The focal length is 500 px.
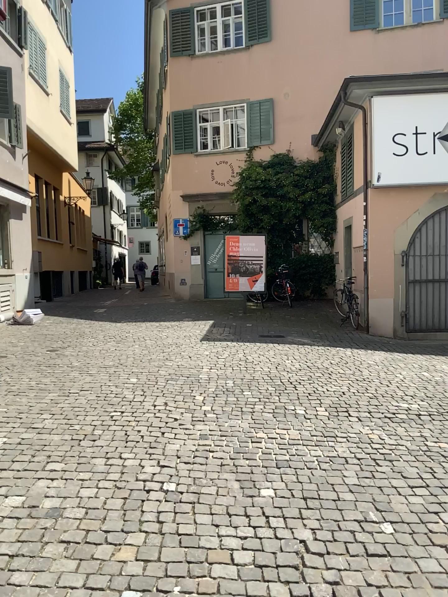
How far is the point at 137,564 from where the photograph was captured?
2318 mm

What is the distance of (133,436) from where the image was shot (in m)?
3.91

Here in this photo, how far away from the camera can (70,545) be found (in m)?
2.45

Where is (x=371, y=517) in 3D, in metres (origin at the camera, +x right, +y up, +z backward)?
(0.83, -1.25, -2.81)

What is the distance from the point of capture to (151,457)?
352 centimetres

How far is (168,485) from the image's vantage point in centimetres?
311

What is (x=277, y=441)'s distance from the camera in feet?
13.0

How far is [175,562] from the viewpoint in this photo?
7.69 feet

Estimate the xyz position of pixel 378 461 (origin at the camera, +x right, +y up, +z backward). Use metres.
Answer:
(1.10, -1.19, -3.58)

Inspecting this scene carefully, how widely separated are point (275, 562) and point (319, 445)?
62.8 inches

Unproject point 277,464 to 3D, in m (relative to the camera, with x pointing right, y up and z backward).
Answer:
(0.37, -1.18, -3.50)

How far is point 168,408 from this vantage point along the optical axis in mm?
4641

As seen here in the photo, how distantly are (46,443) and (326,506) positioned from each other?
2.10 m

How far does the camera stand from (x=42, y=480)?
314cm
